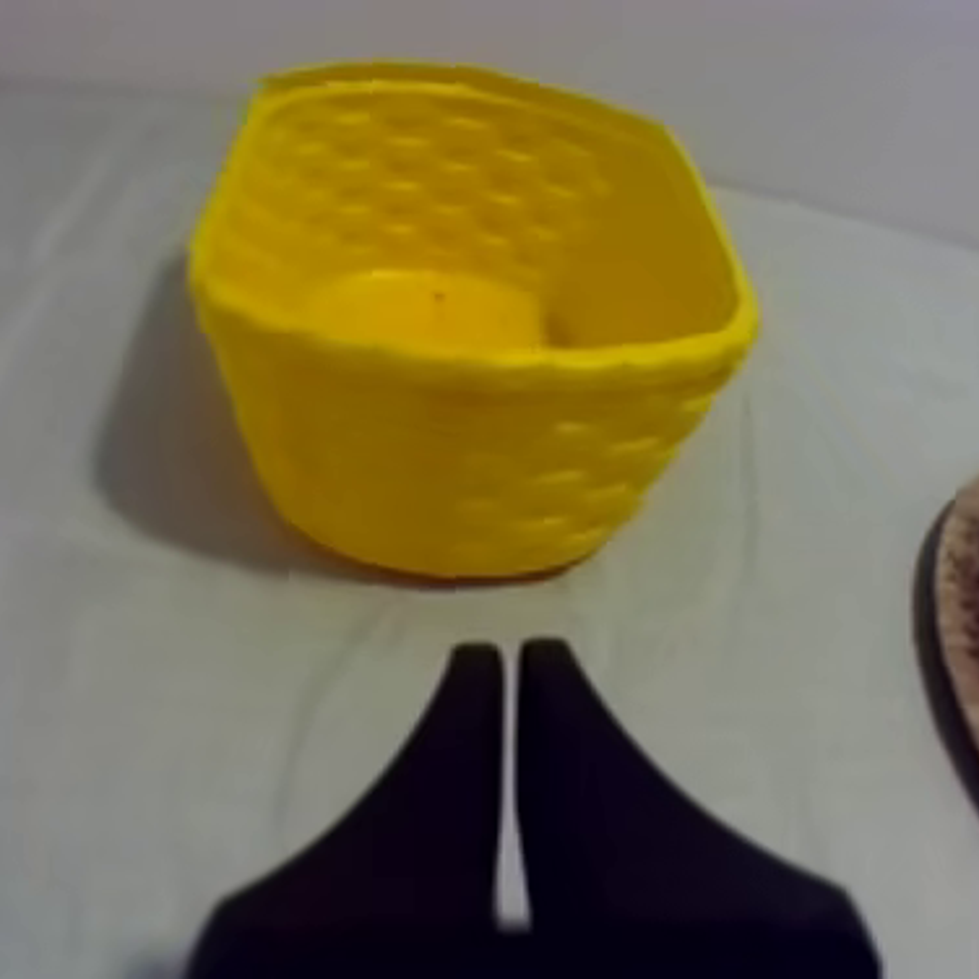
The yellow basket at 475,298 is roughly 183 mm across.
